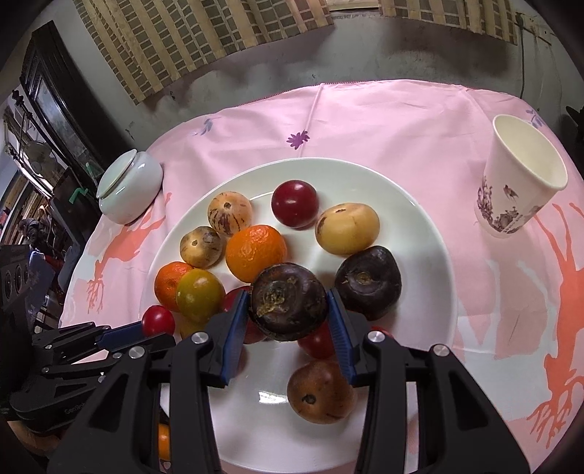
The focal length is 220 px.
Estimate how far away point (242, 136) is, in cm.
31.5
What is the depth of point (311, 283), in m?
0.11
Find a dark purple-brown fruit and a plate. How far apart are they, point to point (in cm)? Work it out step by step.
Dark purple-brown fruit: pixel (288, 298), depth ≈ 10.8 cm
Plate: pixel (252, 425), depth ≈ 12.0 cm
Difference across the image ≈ 11.0 cm
Depth difference = 12.0 − 10.8 = 1.2 cm
Straight-line distance = √(difference across the image² + depth difference²) = √(11.0² + 1.2²) = 11.1 cm
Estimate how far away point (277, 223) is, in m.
0.21
